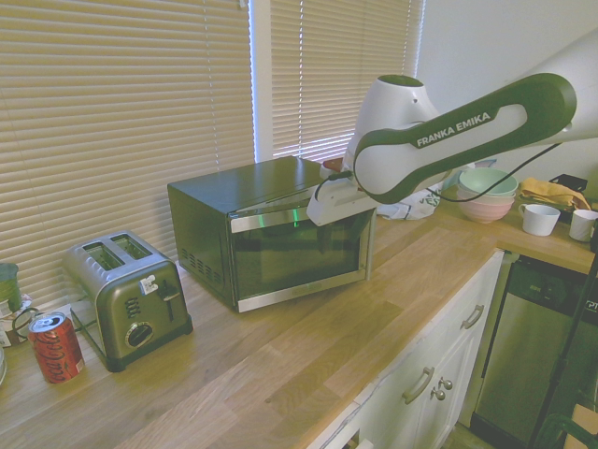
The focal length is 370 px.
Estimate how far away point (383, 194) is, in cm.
48.1
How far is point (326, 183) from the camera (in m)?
0.61
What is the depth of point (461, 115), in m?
0.40
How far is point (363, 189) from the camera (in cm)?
50.2
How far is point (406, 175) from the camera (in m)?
0.45
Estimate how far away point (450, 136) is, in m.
0.41
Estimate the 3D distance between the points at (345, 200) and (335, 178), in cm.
5.5
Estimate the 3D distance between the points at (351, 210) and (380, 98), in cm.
21.0
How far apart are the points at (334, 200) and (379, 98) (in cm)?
17.6
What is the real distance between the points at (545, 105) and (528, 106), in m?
0.01
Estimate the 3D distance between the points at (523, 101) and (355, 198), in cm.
33.5
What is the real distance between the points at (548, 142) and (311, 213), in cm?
35.8
